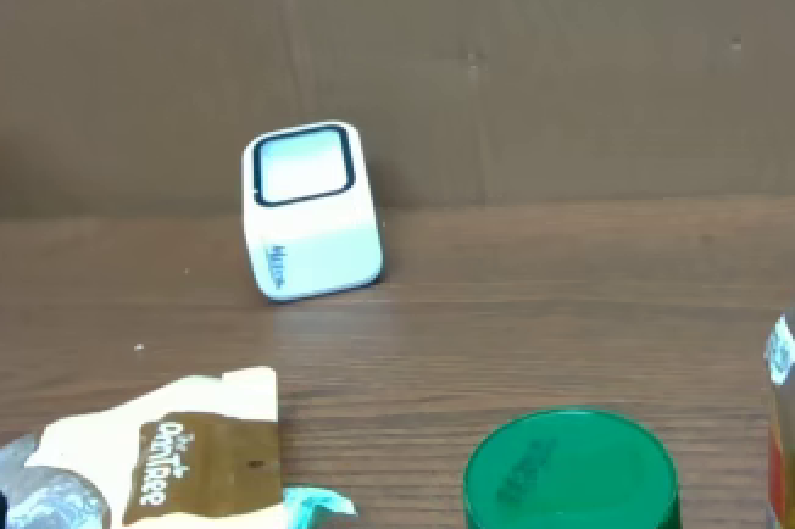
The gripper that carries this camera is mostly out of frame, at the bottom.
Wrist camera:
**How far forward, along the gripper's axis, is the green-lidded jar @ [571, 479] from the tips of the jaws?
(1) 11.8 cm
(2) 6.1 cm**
(1)

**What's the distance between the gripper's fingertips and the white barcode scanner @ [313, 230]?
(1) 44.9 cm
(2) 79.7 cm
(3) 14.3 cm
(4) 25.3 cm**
(1)

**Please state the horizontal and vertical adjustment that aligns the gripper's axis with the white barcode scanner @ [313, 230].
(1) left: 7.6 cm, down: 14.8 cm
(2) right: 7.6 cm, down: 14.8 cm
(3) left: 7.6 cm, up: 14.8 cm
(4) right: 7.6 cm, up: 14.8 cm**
(1)

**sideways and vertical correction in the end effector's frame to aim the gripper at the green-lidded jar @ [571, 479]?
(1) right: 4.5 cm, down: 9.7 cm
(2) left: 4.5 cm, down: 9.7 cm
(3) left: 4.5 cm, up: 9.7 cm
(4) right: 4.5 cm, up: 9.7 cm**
(1)

